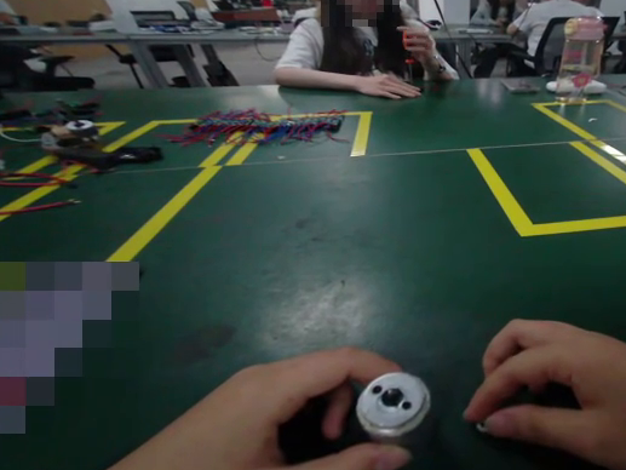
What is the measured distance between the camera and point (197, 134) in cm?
73.7

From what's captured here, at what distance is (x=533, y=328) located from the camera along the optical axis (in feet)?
0.655

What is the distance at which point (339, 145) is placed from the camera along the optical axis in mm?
625

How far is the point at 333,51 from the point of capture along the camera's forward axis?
1070 millimetres

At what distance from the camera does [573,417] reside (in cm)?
15.7

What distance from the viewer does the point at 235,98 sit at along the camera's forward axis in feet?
11.269

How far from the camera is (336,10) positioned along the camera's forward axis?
1.008 metres

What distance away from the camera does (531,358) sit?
0.181m

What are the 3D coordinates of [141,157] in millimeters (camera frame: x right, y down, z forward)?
(-231, -157, 662)

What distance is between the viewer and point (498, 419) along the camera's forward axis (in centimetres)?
19.0
